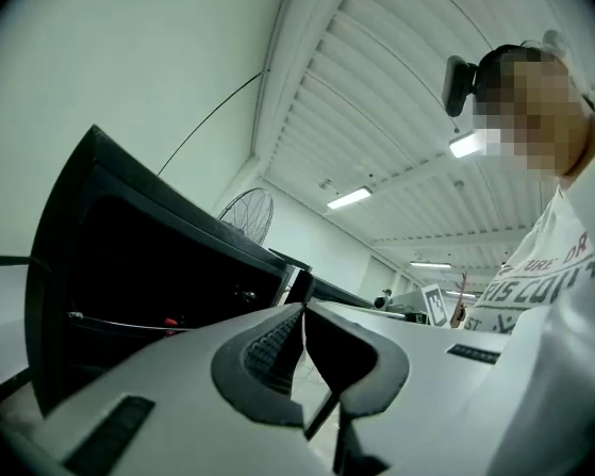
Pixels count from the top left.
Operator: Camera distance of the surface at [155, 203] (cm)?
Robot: 10.7 cm
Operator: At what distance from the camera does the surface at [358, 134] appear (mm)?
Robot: 1652 mm
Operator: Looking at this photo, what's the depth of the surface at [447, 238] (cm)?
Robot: 248.8 cm
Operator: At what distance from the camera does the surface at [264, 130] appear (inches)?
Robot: 73.7 in
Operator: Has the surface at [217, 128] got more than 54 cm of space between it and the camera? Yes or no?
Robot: yes
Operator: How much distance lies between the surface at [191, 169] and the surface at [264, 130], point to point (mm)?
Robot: 1196 mm
